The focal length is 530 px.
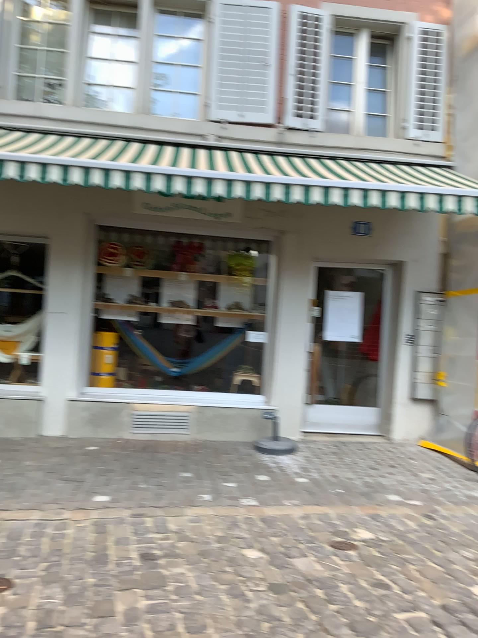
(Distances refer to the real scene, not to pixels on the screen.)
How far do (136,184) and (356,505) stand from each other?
312 centimetres

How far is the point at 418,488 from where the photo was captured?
4492 mm

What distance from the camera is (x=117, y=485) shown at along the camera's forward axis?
428cm

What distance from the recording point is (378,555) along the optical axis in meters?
3.20

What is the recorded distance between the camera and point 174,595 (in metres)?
2.64

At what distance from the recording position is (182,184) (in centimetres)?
455

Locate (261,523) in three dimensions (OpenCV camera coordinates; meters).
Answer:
(0.16, 1.44, 3.62)

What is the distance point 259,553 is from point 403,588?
83cm

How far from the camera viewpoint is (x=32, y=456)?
495 cm

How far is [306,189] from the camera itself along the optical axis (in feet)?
15.1

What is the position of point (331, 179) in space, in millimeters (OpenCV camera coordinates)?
(835, -1188, 4766)

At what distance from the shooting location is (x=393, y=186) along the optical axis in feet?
15.5

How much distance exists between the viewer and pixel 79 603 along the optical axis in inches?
101

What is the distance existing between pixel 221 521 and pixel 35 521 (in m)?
1.25

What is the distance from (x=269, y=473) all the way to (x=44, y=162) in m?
3.32

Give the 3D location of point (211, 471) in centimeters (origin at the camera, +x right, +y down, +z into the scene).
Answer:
(-24, 144, 481)

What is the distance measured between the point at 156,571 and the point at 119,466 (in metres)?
2.02
